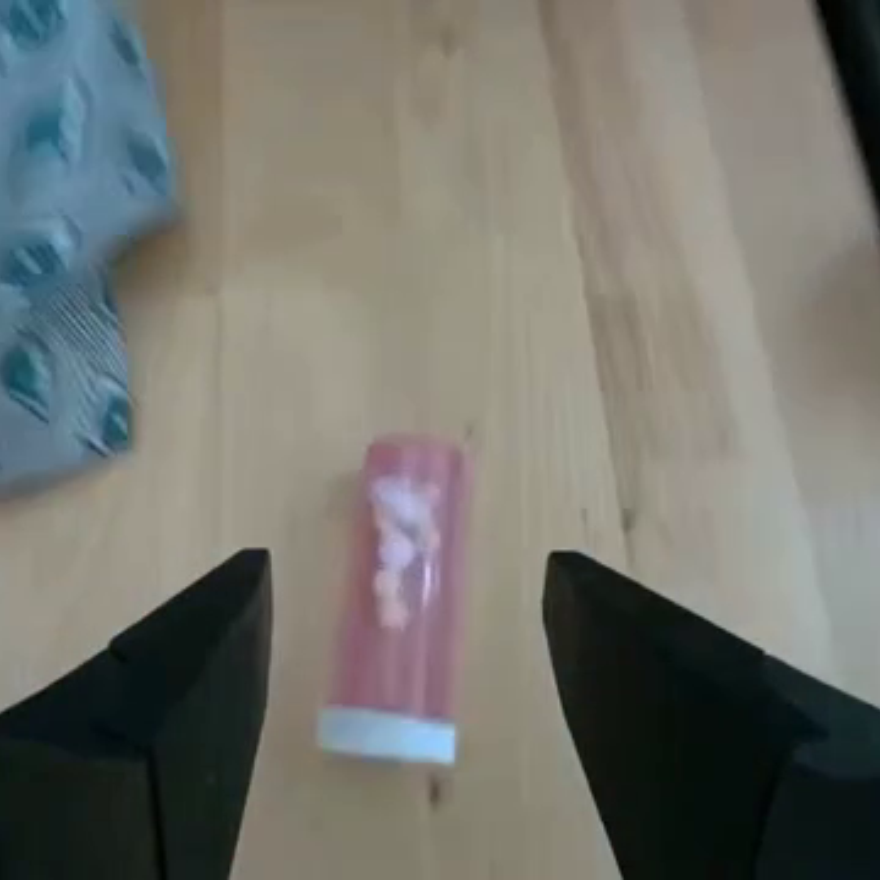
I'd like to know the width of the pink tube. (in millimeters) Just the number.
24
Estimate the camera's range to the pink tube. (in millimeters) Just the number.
150
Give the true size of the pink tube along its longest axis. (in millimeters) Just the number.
65
